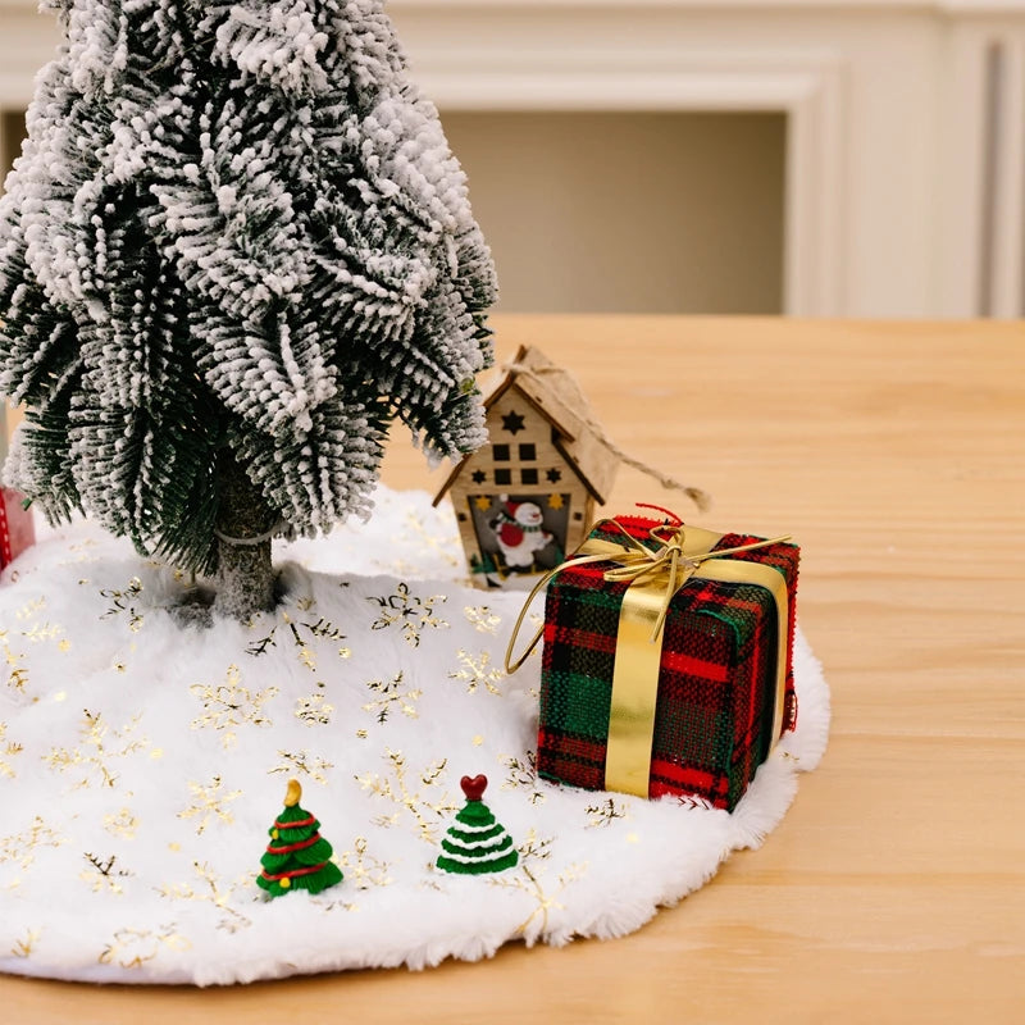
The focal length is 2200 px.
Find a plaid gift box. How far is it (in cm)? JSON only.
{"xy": [691, 672], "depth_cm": 58.9}
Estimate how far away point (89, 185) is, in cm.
58.5
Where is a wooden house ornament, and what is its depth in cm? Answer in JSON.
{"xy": [529, 475], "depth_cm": 73.0}
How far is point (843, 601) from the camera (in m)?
0.762
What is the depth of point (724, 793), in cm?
59.4
